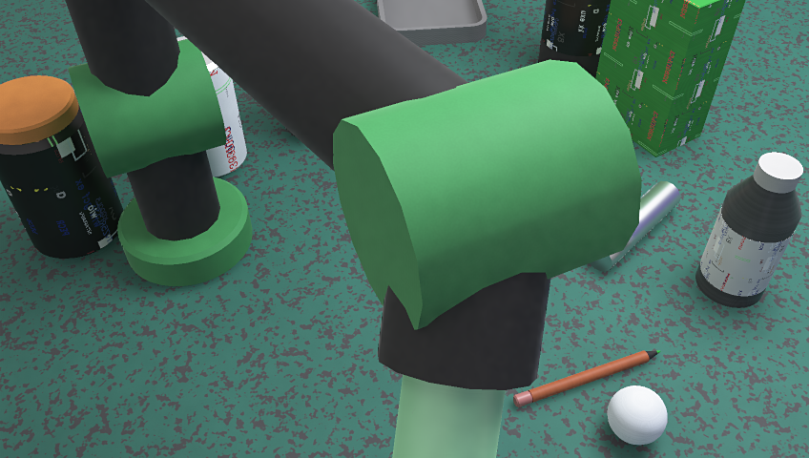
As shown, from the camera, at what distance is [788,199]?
0.549 meters

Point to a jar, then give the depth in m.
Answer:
(54, 169), 0.593 m

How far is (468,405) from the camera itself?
0.287 m

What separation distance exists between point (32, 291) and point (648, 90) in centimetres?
58.0

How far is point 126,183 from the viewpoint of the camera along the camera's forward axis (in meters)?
0.733

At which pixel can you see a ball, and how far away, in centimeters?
[637,415], 50.8 centimeters

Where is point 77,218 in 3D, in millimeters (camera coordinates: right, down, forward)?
(-271, -8, 632)

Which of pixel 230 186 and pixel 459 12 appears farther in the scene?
pixel 459 12

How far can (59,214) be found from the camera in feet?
2.039

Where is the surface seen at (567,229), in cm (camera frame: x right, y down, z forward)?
(5.8, 0.0, 27.2)

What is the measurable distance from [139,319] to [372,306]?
0.189 m

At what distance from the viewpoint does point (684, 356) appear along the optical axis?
58.4 centimetres

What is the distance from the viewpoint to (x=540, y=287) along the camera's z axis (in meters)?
0.284

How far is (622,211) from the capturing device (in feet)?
0.917

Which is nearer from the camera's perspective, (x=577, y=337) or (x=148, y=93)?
(x=148, y=93)

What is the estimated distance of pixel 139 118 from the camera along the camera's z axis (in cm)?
53.3

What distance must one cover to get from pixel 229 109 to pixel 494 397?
0.482 meters

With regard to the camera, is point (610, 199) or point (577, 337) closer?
point (610, 199)

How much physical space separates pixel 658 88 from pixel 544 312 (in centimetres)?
48.2
